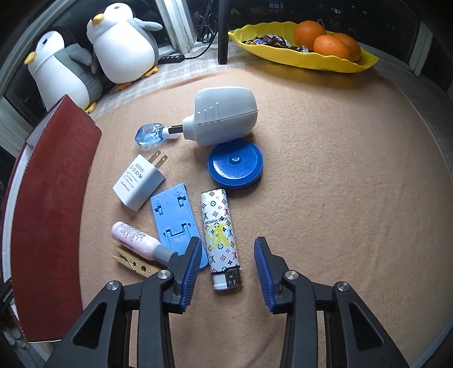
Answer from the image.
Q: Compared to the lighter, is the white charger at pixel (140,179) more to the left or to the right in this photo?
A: left
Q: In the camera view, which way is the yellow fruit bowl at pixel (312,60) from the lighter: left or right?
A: right
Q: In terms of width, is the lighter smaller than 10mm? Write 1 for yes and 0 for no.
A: 0
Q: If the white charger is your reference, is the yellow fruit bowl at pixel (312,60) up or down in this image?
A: up
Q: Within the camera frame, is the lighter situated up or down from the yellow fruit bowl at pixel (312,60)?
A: down
